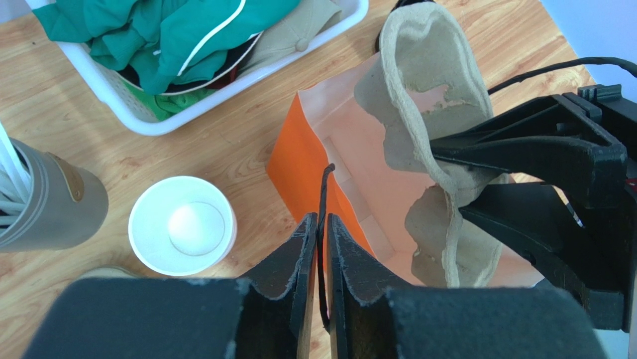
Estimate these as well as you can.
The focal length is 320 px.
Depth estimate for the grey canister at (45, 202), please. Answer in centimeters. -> 28cm
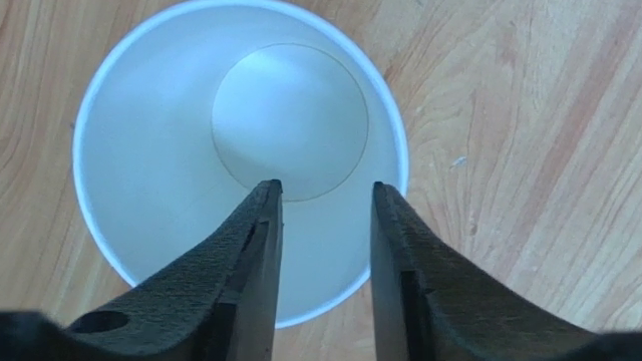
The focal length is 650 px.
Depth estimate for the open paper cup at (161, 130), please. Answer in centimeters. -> 21cm
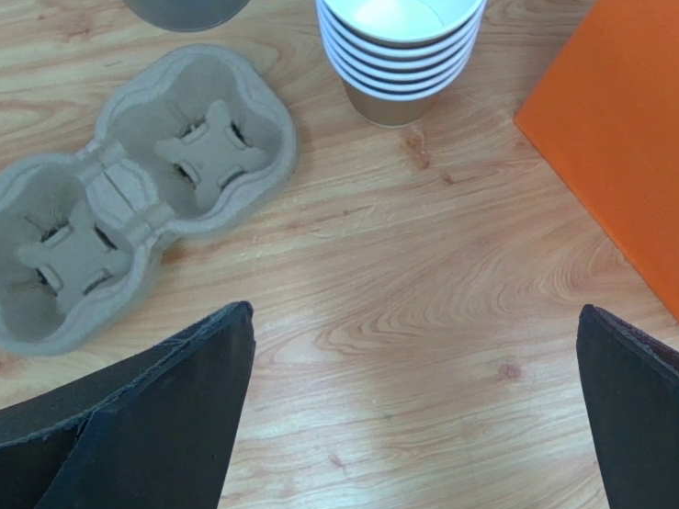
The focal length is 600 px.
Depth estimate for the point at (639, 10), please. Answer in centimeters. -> 24cm
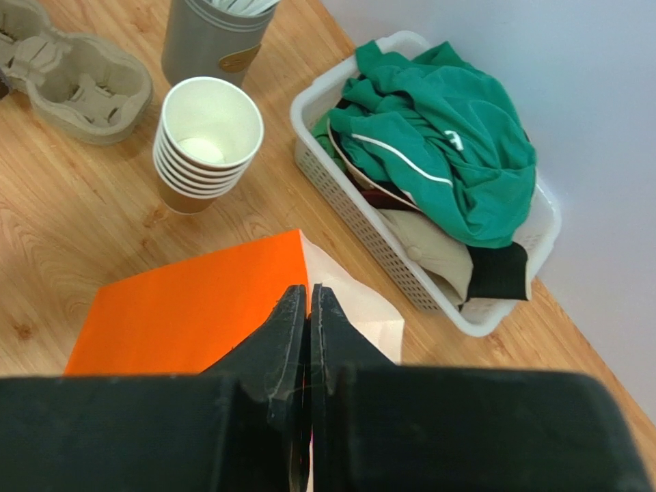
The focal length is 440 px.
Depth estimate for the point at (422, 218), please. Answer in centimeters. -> 49cm
